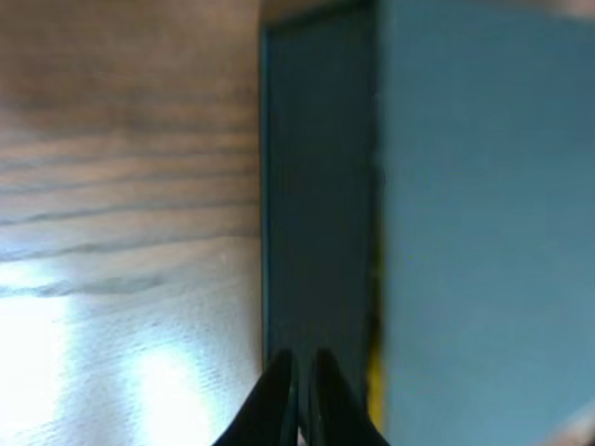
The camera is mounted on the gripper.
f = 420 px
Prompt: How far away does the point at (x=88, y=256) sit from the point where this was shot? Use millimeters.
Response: That's 169 mm.

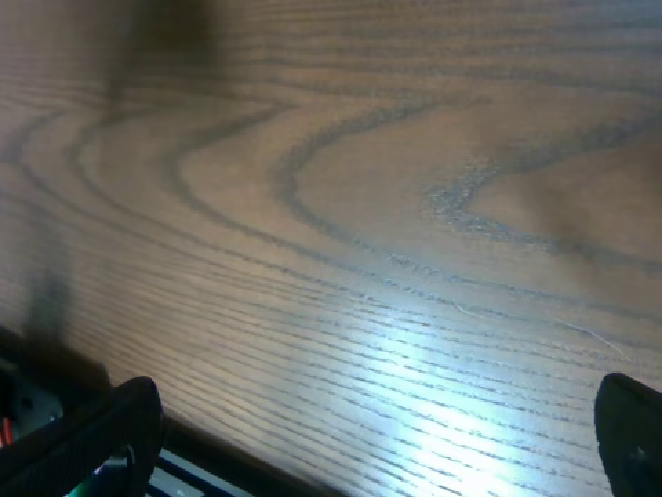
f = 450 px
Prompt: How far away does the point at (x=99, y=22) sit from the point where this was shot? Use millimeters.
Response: That's 343 mm.

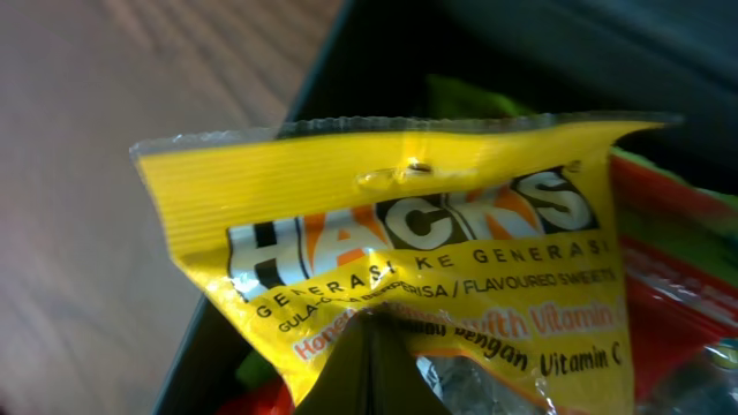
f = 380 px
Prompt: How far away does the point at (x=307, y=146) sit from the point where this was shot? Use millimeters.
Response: That's 80 mm.

